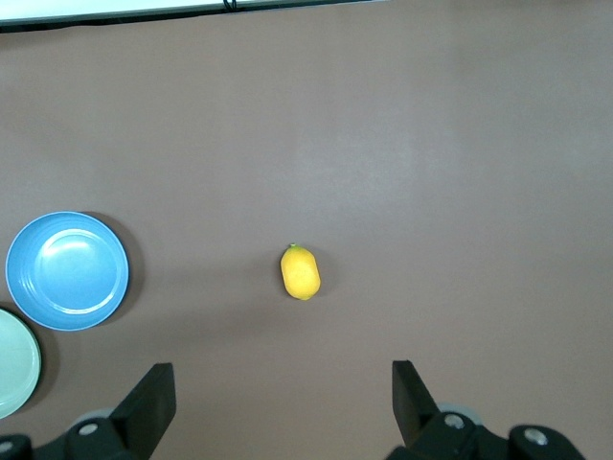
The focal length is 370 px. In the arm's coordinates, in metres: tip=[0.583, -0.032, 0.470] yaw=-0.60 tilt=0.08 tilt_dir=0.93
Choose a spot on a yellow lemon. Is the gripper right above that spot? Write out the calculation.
Yellow lemon: at (299, 265)
Spot straight below the gripper: (298, 260)
Error right in the picture ≈ 0.001 m
Error up in the picture ≈ -0.009 m
Picture right, in the arm's axes = (cos(yaw), sin(yaw)) = (cos(-0.60), sin(-0.60)) = (0.825, -0.565)
Picture up, in the arm's axes = (-sin(yaw), cos(yaw)) = (0.565, 0.825)
Move = error right * picture right + error up * picture up = 0.001 * (0.825, -0.565) + (-0.009) * (0.565, 0.825) = (-0.004, -0.008) m
Goal = tip + move = (0.583, -0.032) + (-0.004, -0.008) = (0.579, -0.040) m
Length of the move = sqrt((-0.004)^2 + (-0.008)^2) = 0.009 m
Lined up (within 0.02 m)? 0.009 < 0.02, so yes
